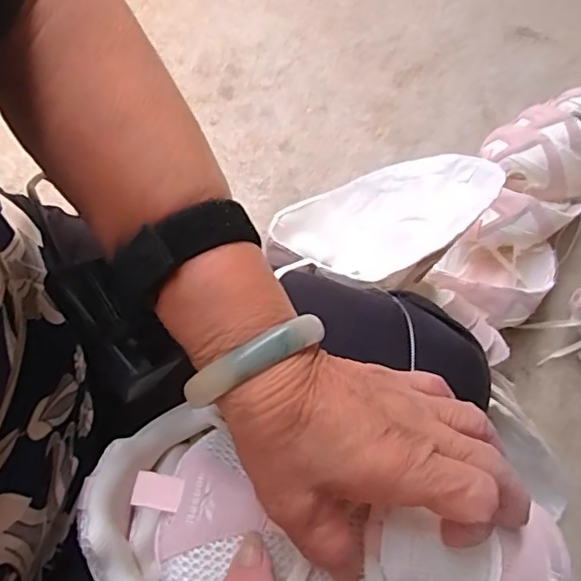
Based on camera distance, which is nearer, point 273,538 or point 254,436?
point 254,436

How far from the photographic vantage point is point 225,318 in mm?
229

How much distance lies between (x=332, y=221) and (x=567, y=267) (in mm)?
444

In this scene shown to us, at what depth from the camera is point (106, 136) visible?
0.774 feet

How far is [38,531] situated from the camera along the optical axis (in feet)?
0.93

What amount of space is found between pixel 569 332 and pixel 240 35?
711mm

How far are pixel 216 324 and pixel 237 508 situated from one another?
0.09m

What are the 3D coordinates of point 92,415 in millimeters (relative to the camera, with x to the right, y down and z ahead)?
(-113, 71, 330)

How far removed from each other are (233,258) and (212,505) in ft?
0.38

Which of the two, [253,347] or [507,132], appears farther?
[507,132]

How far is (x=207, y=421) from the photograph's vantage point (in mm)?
305

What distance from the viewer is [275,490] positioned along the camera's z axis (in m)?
0.23

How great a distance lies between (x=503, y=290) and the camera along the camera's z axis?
710 millimetres

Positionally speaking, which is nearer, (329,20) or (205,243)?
(205,243)

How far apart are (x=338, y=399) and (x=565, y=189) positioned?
0.69m

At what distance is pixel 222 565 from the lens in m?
0.26

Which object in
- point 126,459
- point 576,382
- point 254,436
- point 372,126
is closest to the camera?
point 254,436

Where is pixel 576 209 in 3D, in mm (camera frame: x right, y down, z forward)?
(388, -110, 786)

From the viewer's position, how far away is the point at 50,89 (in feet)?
0.78

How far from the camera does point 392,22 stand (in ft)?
3.33

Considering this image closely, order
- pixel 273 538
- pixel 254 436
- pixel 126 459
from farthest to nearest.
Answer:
pixel 126 459, pixel 273 538, pixel 254 436

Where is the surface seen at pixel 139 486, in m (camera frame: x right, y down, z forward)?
(-0.071, 0.092, 0.271)

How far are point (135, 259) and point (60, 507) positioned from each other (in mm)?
153
